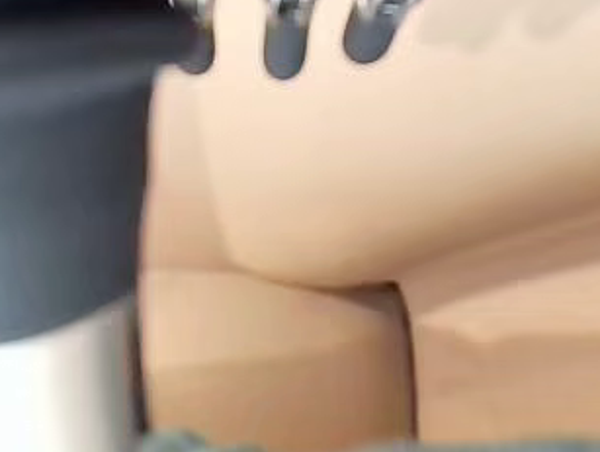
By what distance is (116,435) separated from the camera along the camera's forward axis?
0.270 feet

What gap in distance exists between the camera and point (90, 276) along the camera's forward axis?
0.228 feet

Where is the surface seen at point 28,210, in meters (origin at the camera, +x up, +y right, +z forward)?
(0.002, -0.029, 0.058)

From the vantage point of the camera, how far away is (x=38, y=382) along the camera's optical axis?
2.78 inches

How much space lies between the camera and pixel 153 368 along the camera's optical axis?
374mm

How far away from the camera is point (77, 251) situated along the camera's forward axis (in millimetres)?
66

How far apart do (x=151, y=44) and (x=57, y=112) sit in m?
0.011

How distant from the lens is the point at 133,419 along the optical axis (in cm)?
8.8

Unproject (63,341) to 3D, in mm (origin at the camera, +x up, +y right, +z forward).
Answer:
(-15, -30, 70)

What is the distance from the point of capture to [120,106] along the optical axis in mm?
57

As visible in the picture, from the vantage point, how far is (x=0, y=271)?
0.060 m

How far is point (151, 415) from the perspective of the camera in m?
0.362

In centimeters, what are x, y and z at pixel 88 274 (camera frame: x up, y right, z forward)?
(-0.6, -2.6, 6.9)
